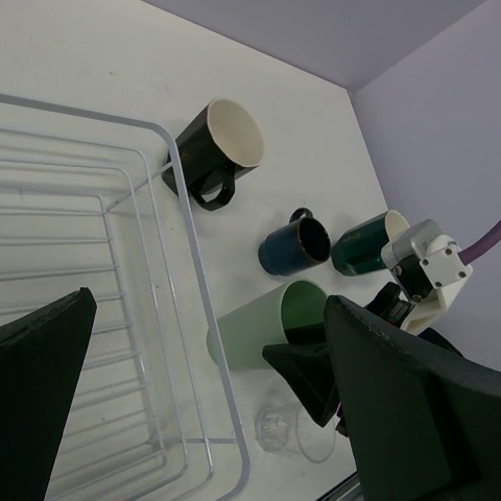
> If you scatter-plot the objects' pixel coordinates on matplotlib's default y-up axes without inverting them, which of the navy mug at (x=295, y=247) or the mint green tumbler is plotted higher?
the mint green tumbler
> Suppose a haze effect is added that grows stronger toward the bottom of the picture; which of the navy mug at (x=295, y=247) or the mint green tumbler looks hazier?
the mint green tumbler
> Holding the navy mug at (x=295, y=247) still, which way must the gripper be shifted, left or right as the camera sees it, to end up at the navy mug at (x=295, y=247)?
right
